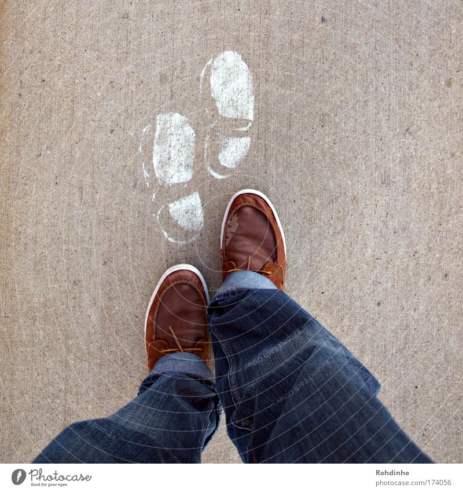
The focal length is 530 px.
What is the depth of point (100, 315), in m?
0.85
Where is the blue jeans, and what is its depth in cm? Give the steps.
Location: (253, 393)
Edges: (39, 454), (377, 382)
Size in the image = √((377 - 39)² + (454 - 382)²) = 346 px
True size ≈ 47.1 cm
Depth = focal length × true size / size in the image = 530 × 47.1 / 346 = 72.1 cm
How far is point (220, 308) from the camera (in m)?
0.80
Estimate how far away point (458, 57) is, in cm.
84.8
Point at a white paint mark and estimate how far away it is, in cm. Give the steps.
Location: (173, 149)
Edges: (173, 113), (173, 183)
Size in the image = 183 - 113 = 70 px
True size ≈ 11.1 cm
Depth = focal length × true size / size in the image = 530 × 11.1 / 70 = 84.0 cm
